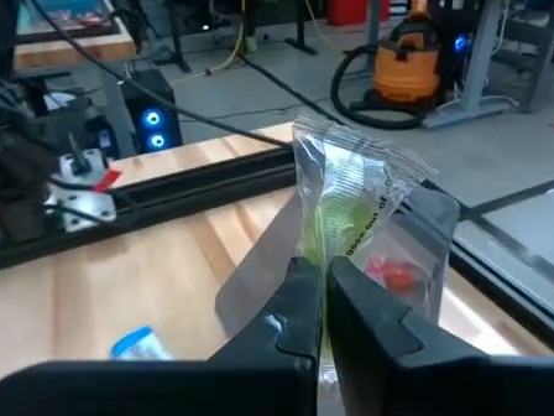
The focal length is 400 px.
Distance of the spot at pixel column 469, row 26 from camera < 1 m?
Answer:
nope
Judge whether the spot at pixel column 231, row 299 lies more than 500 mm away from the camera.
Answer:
nope
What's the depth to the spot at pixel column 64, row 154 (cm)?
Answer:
roughly 53.8 cm
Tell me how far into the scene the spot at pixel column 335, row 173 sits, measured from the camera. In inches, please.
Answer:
roughly 4.6 in
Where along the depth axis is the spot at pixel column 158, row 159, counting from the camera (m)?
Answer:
roughly 0.595 m
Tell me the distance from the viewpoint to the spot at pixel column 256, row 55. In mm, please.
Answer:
roughly 4169 mm
